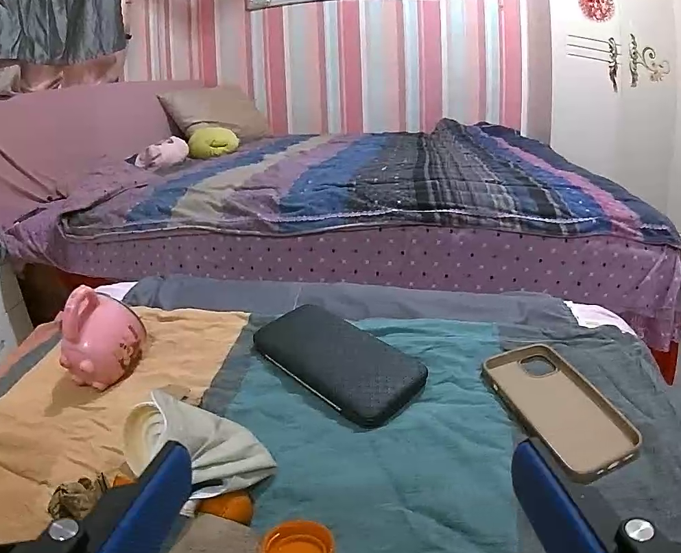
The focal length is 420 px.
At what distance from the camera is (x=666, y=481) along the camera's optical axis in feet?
0.653

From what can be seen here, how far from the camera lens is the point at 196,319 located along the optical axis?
17.06 inches

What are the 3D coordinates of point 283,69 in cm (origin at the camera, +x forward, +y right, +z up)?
(265.0, -39.1, 143.3)

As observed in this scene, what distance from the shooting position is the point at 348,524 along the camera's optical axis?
21.9 cm

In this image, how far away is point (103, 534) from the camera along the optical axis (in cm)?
6.4

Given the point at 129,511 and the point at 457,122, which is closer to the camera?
the point at 129,511

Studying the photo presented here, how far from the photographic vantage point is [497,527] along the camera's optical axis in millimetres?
205

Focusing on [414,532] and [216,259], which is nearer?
[414,532]

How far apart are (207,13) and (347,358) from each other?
10.281 ft

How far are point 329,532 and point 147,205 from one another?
111.0 centimetres

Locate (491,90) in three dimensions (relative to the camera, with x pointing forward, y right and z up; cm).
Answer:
(242.7, 95.6, 122.8)

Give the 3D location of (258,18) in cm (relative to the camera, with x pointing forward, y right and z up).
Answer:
(252.5, -57.3, 181.8)

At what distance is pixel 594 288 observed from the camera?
80.8 cm

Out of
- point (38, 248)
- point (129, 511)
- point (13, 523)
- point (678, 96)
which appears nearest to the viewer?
point (129, 511)

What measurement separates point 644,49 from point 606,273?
1.794 m

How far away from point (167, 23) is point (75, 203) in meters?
1.939

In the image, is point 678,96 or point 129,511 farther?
point 678,96

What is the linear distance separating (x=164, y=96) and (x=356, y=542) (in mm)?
2662

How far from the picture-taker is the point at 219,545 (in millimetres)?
184

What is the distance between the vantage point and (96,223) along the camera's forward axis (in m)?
1.087

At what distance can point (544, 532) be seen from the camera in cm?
7.9

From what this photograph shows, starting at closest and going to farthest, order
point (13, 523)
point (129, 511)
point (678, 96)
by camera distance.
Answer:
point (129, 511)
point (13, 523)
point (678, 96)

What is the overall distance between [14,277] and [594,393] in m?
1.638
